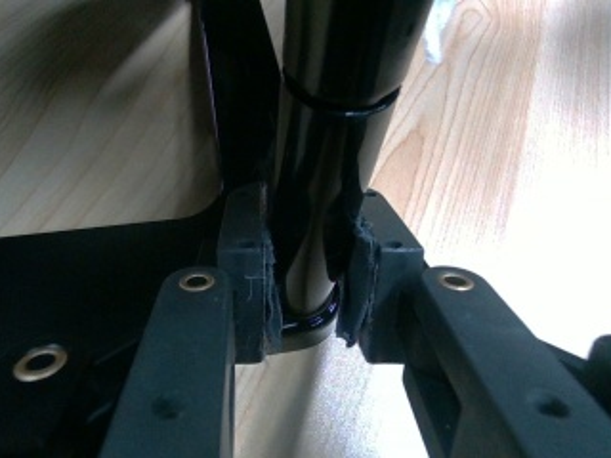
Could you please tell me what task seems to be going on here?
Gripping a shiny dark cylinder.

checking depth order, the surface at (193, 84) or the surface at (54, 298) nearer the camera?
the surface at (54, 298)

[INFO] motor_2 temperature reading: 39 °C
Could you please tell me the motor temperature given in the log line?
The logged motor temperature is 39 °C.

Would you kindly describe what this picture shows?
A dark two-jawed gripper is closed around a glossy black cylindrical object, with a flat black piece beside it and a light wood-grain surface below.

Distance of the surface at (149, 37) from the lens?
approx. 184 millimetres

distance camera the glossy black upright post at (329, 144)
approx. 66 millimetres

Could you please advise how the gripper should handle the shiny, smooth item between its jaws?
Grip firmly, as it may slip.

